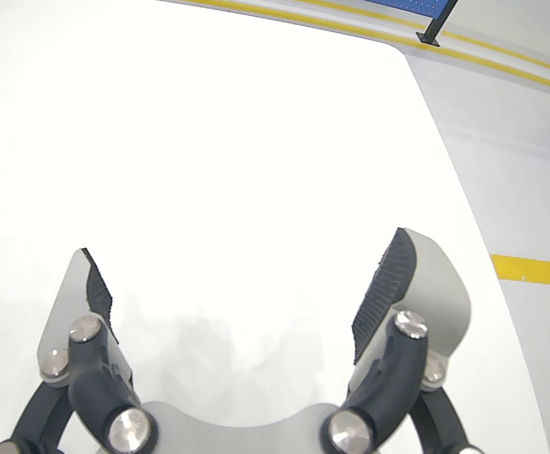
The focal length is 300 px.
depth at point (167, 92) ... 30 centimeters.
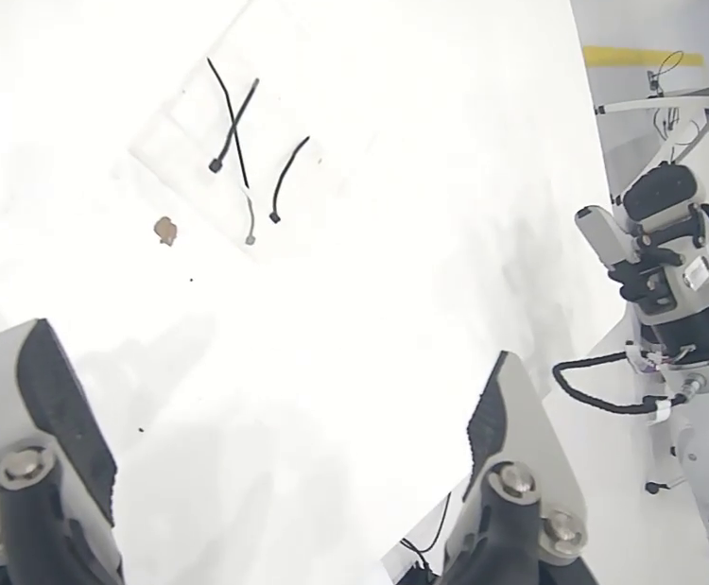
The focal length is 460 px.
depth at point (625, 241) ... 37 centimeters.
